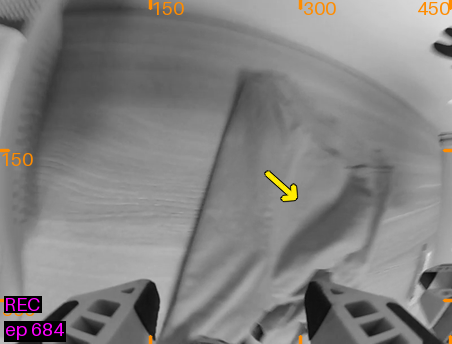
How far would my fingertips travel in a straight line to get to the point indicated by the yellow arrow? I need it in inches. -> about 5.2 inches
